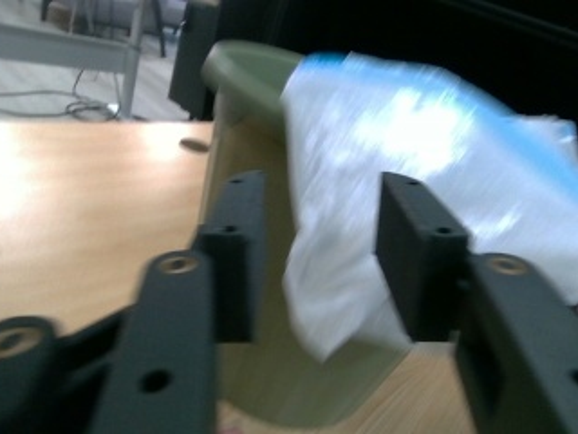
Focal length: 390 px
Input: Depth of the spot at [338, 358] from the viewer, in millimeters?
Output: approx. 218mm
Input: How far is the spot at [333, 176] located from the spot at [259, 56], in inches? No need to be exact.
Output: approx. 6in
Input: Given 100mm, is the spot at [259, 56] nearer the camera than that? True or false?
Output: false
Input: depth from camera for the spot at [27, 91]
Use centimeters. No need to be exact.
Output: approx. 200cm
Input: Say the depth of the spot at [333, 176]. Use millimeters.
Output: approx. 155mm
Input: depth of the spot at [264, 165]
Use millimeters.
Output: approx. 177mm
